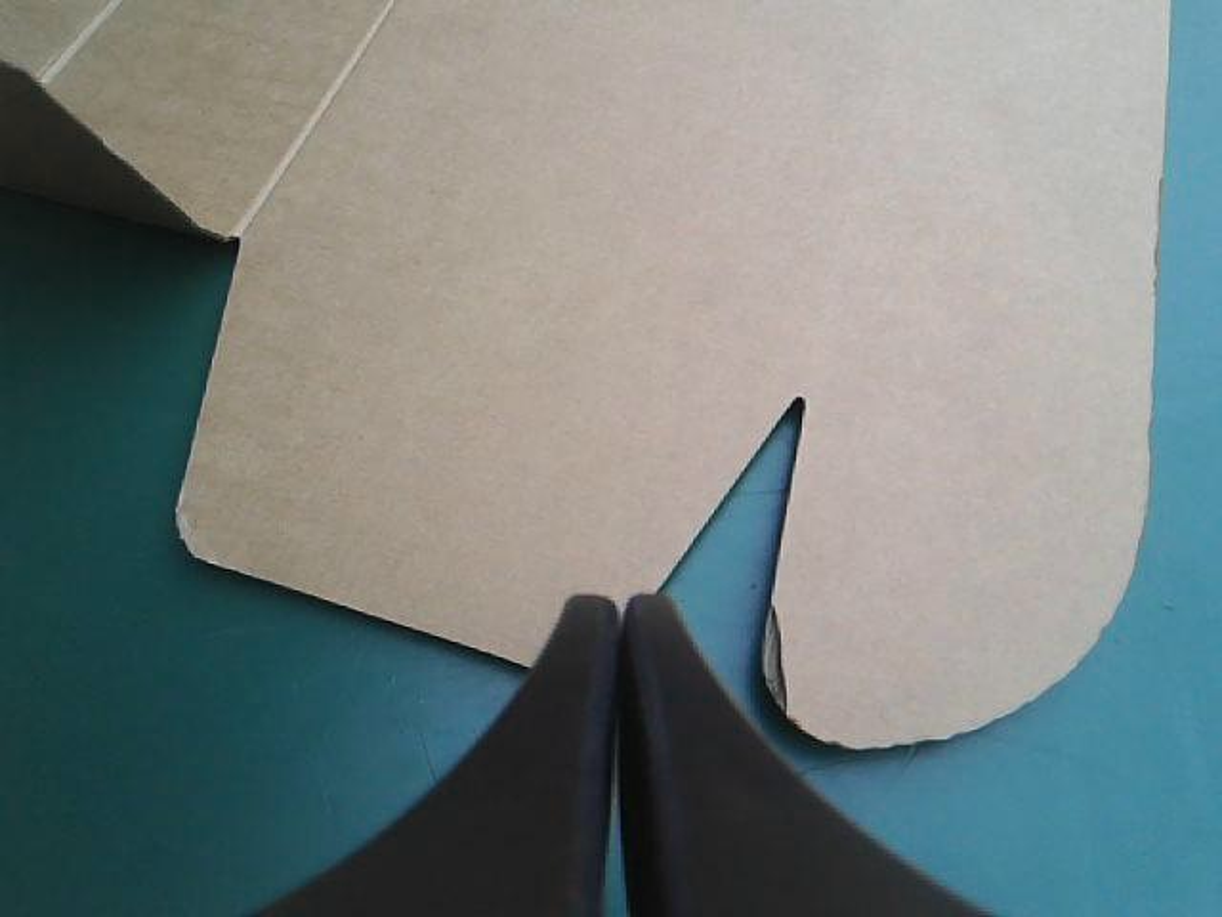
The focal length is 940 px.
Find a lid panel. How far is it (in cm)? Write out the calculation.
Pixel: (669, 251)
Opposite edges: (221, 335), (1148, 381)
Size in the image = √((1148 − 221)² + (381 − 335)²) = 928 px
True size ≈ 27.7 cm
Depth = focal length × true size / size in the image = 940 × 27.7 / 928 = 28.1 cm
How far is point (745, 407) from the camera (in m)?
0.275
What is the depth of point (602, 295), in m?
0.291
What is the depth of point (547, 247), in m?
0.298
